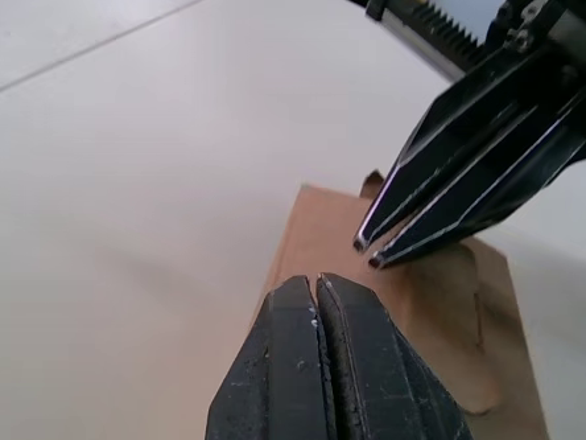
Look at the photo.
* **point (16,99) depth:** 27.1 cm
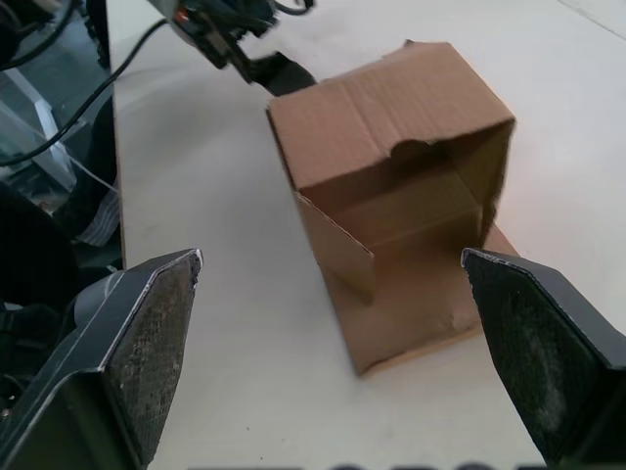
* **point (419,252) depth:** 21.0 cm
